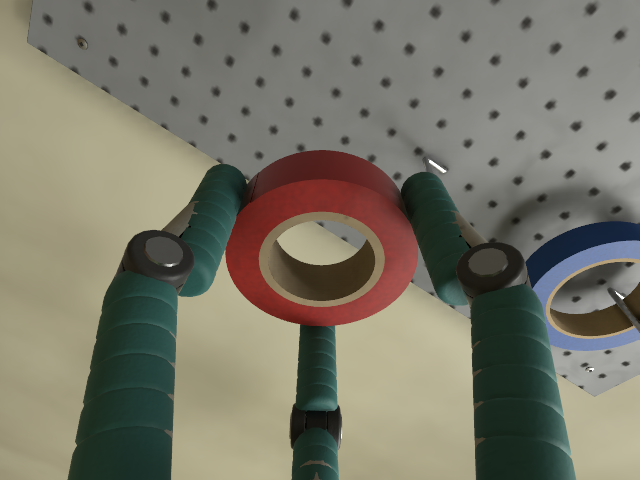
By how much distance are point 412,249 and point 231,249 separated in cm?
5.7

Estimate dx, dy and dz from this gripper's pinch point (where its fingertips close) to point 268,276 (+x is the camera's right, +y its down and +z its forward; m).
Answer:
(-0.018, 0.010, -0.003)

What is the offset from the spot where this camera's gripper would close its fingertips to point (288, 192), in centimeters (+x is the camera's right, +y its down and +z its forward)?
(-0.9, -1.6, -2.3)

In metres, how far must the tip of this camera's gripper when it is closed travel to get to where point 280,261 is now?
0.018

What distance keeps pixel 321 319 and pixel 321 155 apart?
6.0 centimetres

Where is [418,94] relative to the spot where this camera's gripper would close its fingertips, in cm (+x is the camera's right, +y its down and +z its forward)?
(6.9, -10.6, 13.9)

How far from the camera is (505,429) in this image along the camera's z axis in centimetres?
5.9

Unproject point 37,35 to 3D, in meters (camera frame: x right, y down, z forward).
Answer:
(-0.211, -0.153, 0.284)

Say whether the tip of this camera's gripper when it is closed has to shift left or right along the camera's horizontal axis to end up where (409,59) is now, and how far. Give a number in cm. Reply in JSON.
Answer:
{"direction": "right", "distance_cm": 6.0}

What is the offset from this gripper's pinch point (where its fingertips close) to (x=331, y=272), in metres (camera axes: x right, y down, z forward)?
(0.004, 0.010, 0.015)

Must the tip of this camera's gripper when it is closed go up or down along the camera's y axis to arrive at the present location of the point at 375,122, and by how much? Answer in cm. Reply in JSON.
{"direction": "up", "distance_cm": 9.0}

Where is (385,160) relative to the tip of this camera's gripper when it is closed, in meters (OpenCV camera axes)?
(0.051, -0.065, 0.168)

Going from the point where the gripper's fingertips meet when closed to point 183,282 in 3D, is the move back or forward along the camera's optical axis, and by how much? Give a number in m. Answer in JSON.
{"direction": "back", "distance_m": 0.048}

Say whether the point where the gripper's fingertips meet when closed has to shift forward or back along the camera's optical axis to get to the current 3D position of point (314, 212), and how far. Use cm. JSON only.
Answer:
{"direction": "back", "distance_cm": 1.9}

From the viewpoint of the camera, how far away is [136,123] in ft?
1.104

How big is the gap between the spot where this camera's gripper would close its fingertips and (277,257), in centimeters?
1.8

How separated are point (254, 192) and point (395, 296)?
6.0 centimetres

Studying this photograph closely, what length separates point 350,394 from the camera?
501 millimetres

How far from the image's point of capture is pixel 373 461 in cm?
58.2

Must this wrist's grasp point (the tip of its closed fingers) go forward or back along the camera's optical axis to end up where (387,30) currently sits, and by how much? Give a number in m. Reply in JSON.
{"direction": "forward", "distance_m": 0.120}
